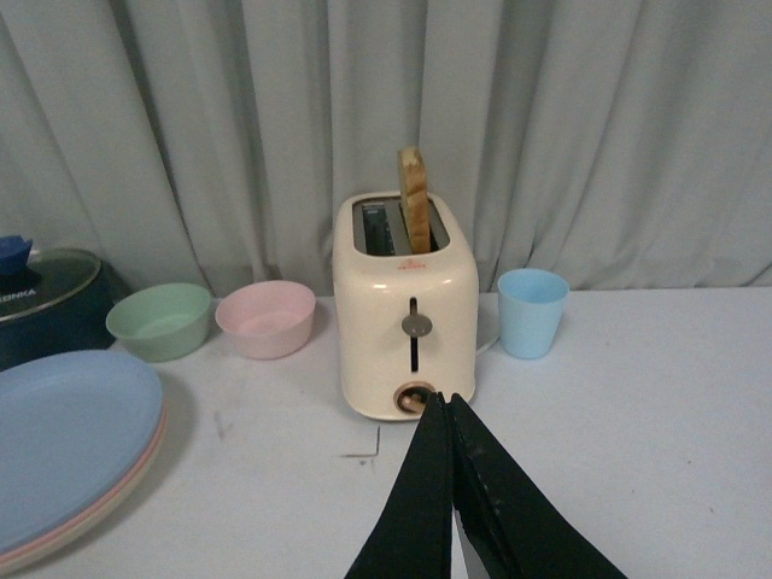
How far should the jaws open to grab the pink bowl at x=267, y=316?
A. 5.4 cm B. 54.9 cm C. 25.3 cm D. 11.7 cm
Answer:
D
